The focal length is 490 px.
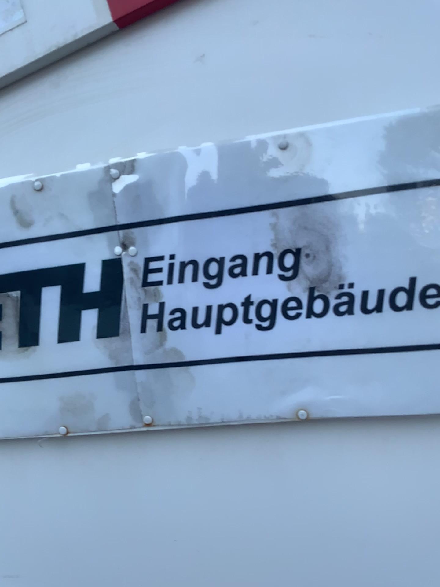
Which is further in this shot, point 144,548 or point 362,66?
point 144,548

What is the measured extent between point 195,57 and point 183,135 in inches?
3.7

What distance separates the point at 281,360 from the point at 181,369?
0.37 feet

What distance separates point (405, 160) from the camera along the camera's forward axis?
0.49 m

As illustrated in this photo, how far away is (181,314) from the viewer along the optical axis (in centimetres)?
54

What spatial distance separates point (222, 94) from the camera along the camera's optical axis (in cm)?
57

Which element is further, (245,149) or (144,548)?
(144,548)

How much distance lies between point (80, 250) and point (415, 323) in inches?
14.7

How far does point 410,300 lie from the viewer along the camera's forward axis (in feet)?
1.62

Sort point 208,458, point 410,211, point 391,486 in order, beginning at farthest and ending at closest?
1. point 208,458
2. point 391,486
3. point 410,211

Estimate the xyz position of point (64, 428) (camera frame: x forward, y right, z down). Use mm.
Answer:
(585, -186, 170)

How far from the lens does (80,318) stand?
1.84 ft

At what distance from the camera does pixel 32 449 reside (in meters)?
0.61

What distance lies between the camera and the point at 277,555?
0.54 metres

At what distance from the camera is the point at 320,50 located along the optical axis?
21.7 inches

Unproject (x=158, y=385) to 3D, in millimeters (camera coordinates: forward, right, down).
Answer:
(540, -68, 109)

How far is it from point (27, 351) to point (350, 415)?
376mm

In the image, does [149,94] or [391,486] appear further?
[149,94]

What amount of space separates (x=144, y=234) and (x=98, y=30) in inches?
10.2

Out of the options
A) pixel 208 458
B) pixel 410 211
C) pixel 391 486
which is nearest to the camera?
pixel 410 211

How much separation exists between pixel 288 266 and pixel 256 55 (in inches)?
10.0

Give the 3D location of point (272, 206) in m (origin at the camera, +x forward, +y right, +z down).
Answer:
(0.51, 0.06, -0.09)

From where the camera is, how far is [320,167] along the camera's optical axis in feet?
1.64
